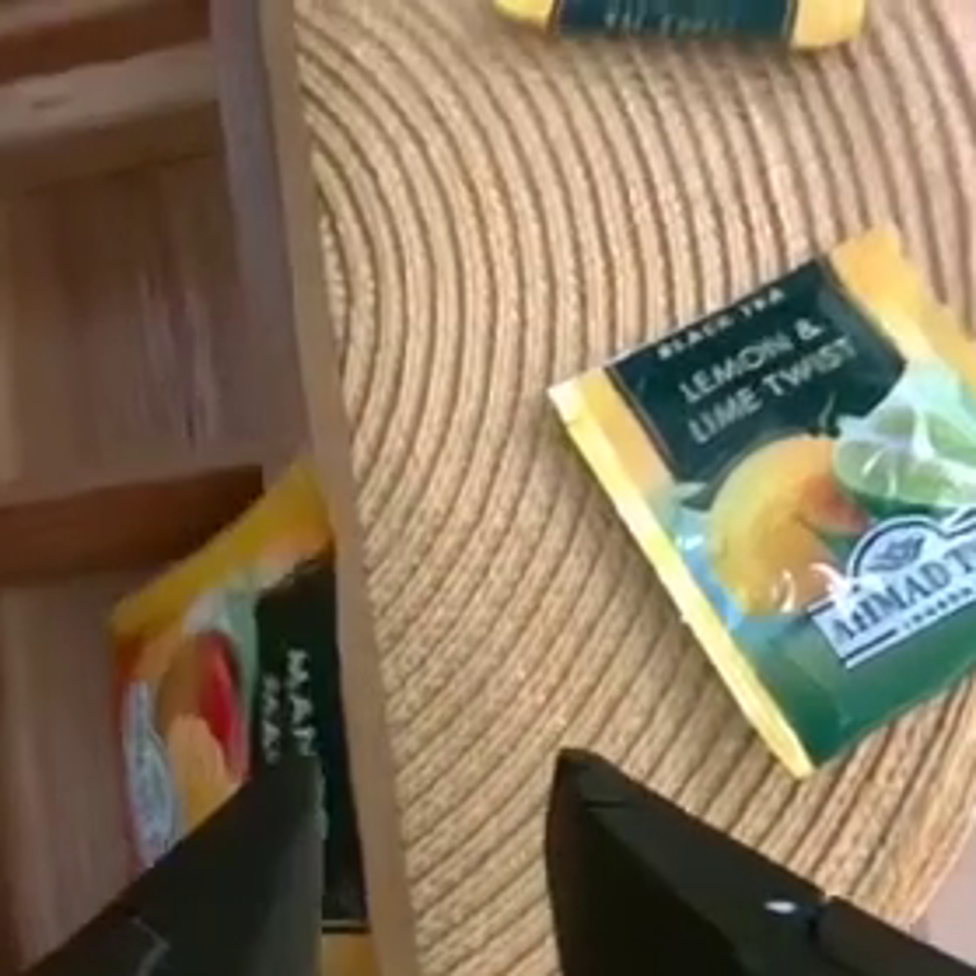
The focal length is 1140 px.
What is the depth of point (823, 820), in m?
0.180
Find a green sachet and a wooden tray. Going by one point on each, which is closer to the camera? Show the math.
Green sachet: pixel (876, 529), depth ~ 18.0 cm
Wooden tray: pixel (57, 337), depth ~ 20.8 cm
Compare the depths: 18.0 < 20.8
Closer to the camera: green sachet
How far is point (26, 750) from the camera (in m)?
0.199
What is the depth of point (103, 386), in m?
0.205
